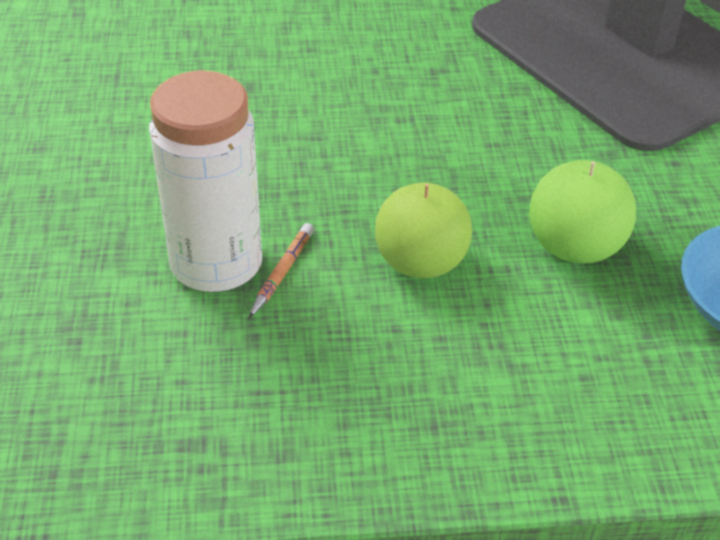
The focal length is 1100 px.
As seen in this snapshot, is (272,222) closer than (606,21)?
Yes

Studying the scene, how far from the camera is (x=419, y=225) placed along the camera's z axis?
2.257 ft

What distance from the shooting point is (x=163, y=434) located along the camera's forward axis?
63.7 centimetres

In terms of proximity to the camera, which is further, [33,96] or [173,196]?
[33,96]

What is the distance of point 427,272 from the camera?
2.307ft

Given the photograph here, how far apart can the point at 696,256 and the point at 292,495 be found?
1.012ft

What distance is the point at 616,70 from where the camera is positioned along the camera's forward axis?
0.88 m

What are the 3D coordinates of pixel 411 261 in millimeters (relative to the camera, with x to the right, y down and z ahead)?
(33, -5, 697)

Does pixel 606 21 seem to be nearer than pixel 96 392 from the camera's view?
No

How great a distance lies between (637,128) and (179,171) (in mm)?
372

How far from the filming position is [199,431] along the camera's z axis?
0.64 meters

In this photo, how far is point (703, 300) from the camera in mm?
709

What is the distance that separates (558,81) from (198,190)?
1.158ft

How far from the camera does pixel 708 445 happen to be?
638 mm

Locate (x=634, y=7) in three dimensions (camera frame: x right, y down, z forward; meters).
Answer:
(0.223, -0.213, 0.889)

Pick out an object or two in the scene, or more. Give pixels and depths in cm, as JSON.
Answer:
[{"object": "pen", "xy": [282, 267], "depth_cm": 72.3}, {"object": "jar", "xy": [207, 179], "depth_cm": 64.2}]

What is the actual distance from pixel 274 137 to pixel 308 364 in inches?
8.83

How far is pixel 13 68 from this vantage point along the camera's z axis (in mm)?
886
